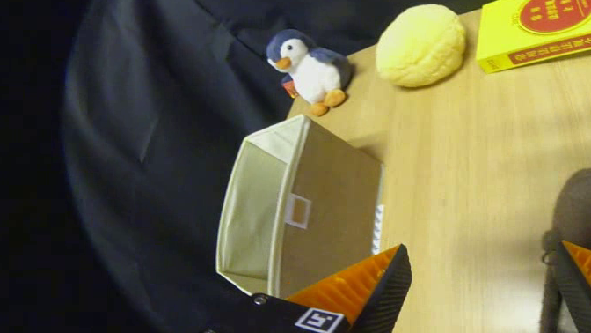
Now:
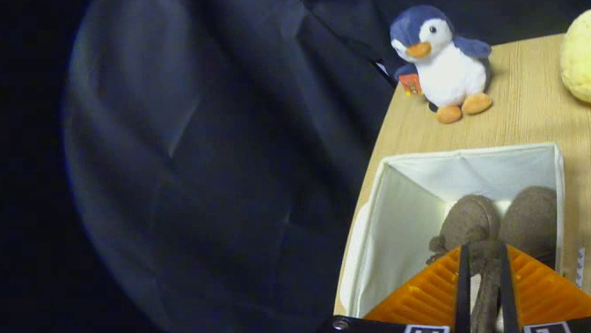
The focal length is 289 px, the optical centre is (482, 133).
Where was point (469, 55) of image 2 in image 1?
[321, 62]
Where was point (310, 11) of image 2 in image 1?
[235, 37]
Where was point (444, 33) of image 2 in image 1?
[299, 48]
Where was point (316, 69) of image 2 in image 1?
[244, 83]
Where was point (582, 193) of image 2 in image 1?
[384, 165]
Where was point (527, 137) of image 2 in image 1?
[362, 121]
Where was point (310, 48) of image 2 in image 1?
[238, 66]
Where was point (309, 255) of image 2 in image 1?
hidden
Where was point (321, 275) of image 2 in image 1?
hidden
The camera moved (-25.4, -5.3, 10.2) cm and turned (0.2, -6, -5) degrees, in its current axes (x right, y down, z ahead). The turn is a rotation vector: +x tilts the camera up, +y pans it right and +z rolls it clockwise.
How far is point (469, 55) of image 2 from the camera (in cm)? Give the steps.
In image 1: (321, 62)
Lens distortion: too large to triangulate
Depth ~ 47.3 cm
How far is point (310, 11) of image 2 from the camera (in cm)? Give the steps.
In image 1: (235, 37)
Lens distortion: too large to triangulate
Depth ~ 68.5 cm
